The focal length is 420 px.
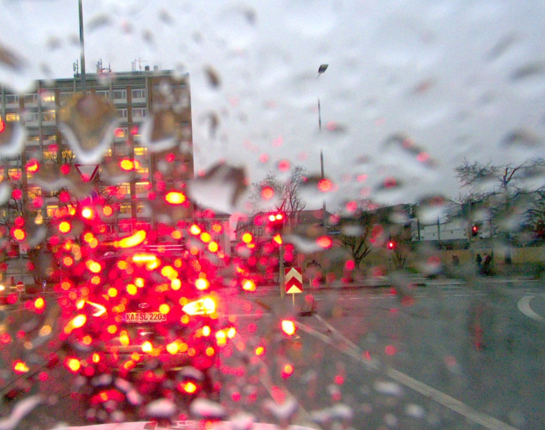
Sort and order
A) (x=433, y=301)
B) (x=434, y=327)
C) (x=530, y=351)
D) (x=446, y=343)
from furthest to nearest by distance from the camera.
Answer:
(x=433, y=301) → (x=434, y=327) → (x=446, y=343) → (x=530, y=351)

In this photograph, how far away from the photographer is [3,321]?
24.1 meters

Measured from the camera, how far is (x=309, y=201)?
635 inches

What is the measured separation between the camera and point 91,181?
12.0m

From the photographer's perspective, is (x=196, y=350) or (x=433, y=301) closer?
(x=196, y=350)

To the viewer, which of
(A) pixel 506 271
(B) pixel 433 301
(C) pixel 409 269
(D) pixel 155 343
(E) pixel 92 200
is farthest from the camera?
(C) pixel 409 269

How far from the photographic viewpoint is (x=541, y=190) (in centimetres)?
5120

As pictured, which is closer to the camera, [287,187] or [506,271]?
[287,187]

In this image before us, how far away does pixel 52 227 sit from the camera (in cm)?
1142

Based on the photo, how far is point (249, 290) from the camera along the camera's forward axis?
12669 millimetres

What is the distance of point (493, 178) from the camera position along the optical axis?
53.6 m

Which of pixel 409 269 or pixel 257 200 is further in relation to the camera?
pixel 409 269

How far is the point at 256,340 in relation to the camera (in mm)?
12368

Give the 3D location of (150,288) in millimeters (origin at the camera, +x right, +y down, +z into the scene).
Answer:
(-1425, 833, 4623)

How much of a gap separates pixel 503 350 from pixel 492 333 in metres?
1.67

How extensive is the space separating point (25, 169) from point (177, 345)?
30.7 ft

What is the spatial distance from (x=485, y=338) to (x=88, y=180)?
10547 mm

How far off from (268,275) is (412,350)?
595 cm

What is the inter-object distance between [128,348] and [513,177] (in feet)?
186

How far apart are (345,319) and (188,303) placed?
8533 millimetres

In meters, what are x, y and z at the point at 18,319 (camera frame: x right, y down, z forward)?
(-17.11, 6.85, 24.61)

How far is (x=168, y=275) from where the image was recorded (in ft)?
15.4

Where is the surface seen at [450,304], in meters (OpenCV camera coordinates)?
(5.19, 2.78, 14.21)
